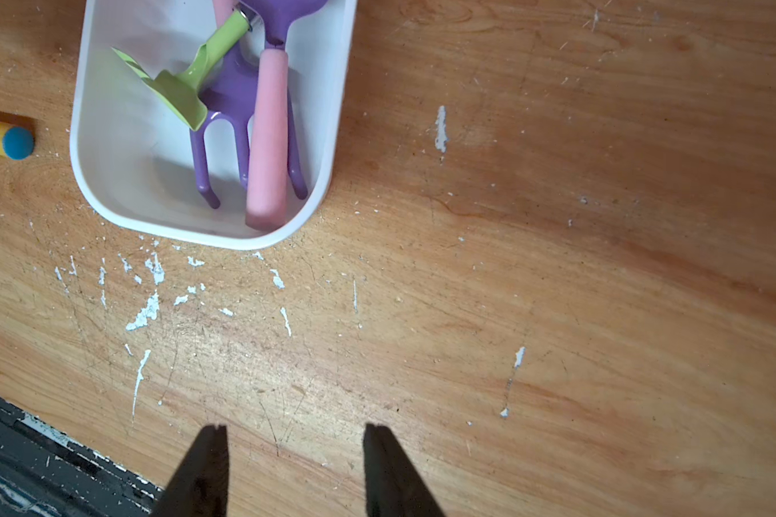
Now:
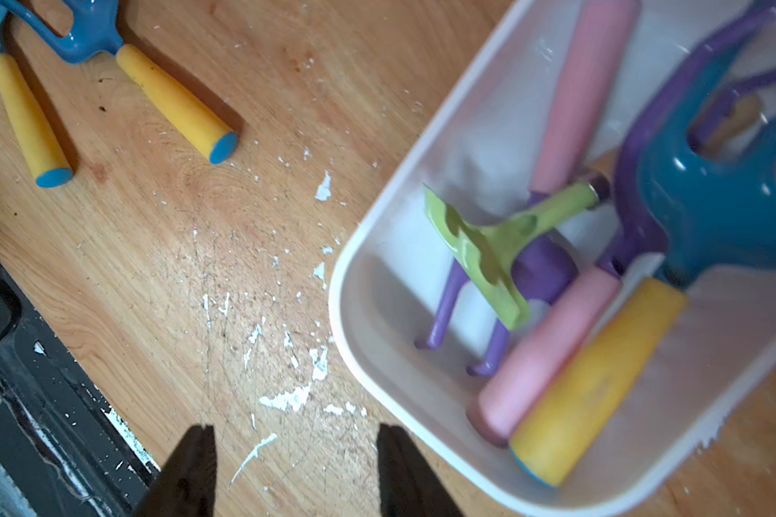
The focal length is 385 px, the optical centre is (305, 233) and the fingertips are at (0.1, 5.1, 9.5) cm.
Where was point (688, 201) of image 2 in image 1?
out of view
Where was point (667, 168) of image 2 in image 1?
out of view
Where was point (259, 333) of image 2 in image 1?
[105, 273]
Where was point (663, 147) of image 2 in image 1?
out of view
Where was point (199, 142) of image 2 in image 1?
out of view
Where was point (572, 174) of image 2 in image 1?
[232, 9]
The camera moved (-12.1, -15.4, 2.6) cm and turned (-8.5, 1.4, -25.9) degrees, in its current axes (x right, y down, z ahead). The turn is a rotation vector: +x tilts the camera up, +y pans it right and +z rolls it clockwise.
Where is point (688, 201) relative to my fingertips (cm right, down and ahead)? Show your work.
In image 1: out of view, so can't triangulate
Estimated depth ≈ 16.7 cm
Right of the camera = (x - centre x) · depth / focal length = (688 - 305) · 16.7 / 385 = 16.6 cm
Down from the camera = (y - centre y) · depth / focal length = (201 - 233) · 16.7 / 385 = -1.4 cm
Offset = (right, down, depth) - fingertips = (16.6, -1.4, 16.7) - (0.1, 5.1, 9.5) = (16.5, -6.5, 7.2) cm
If I closed now, would that point be between the fingertips? no
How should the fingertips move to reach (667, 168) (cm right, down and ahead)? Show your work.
In image 1: out of view, so can't triangulate
Estimated depth ≈ 16.9 cm
Right of the camera ≈ 15.9 cm
Down from the camera ≈ -2.7 cm
Offset = (right, down, depth) - fingertips = (15.9, -2.7, 16.9) - (0.1, 5.1, 9.5) = (15.8, -7.8, 7.4) cm
If I closed now, would that point be between the fingertips? no
